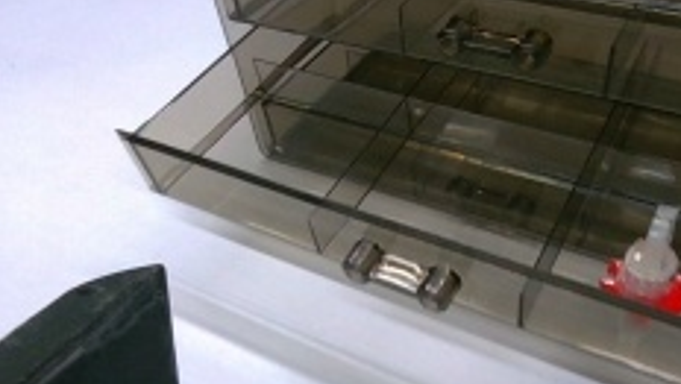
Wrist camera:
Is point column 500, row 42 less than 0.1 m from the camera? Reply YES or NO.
NO
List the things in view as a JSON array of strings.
["see-through drawer unit", "open drawer", "drawer handles", "drawer dividers", "red and white item", "white surface", "dark gripper finger"]
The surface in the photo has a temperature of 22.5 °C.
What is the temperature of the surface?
22.5 °C
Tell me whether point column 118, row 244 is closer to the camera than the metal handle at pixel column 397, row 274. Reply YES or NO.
NO
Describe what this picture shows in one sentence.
A smoky see-through drawer unit stands on a white surface with its lower drawer pulled out and a red and white item inside, while a dark gripper finger shows at the lower left.
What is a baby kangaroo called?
A joey
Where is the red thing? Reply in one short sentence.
It is in the right-hand section of the pulled-out lower drawer.
